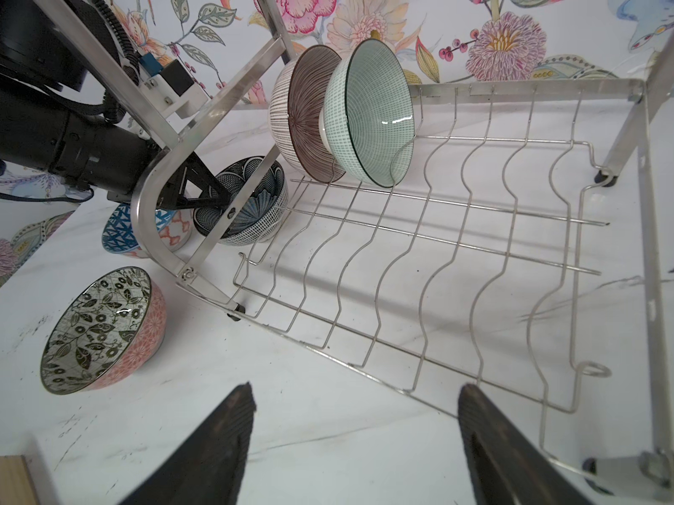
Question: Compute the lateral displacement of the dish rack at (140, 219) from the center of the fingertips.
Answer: left 14.9cm

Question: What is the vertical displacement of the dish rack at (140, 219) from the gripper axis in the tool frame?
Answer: up 0.8cm

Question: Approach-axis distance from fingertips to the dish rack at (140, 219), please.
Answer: 12.7cm

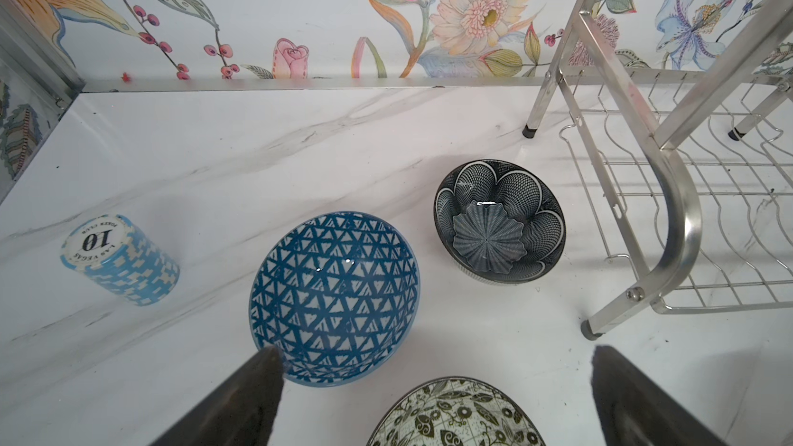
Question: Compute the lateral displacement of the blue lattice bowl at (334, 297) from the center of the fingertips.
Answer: left 8.5cm

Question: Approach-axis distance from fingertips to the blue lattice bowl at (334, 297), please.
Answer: 14.2cm

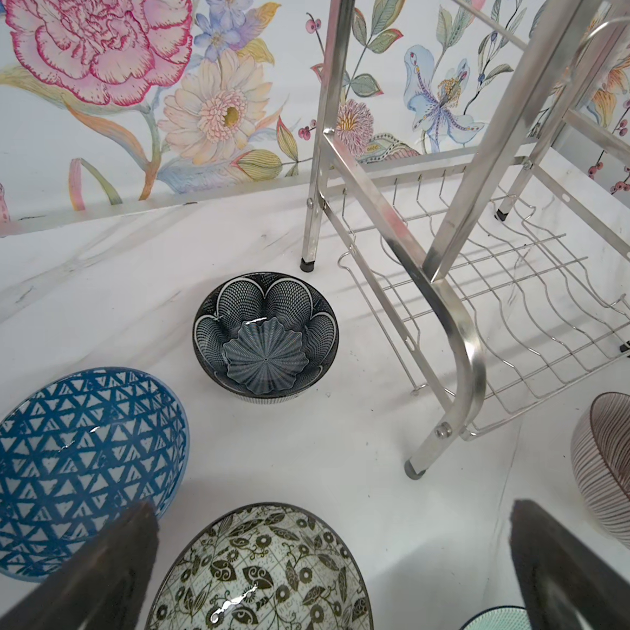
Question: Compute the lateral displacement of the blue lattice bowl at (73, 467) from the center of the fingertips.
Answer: left 18.1cm

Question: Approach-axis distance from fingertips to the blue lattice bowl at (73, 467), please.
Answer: 12.5cm

